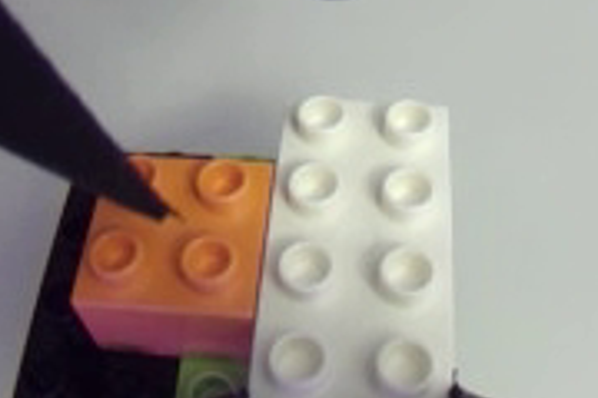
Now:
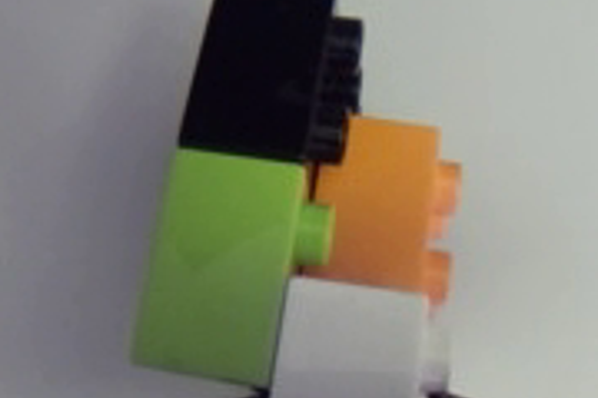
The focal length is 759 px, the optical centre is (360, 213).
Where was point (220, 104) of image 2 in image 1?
moved
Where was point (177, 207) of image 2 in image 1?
out of view
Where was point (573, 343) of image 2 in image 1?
out of view
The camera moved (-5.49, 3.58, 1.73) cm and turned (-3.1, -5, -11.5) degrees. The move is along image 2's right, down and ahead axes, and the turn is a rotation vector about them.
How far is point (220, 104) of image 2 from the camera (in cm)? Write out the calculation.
Same point in image 1: it moved, so can't triangulate
Depth: about 10.5 cm
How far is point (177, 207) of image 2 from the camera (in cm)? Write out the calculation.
Same point in image 1: out of view, so can't triangulate
Depth: about 11.3 cm
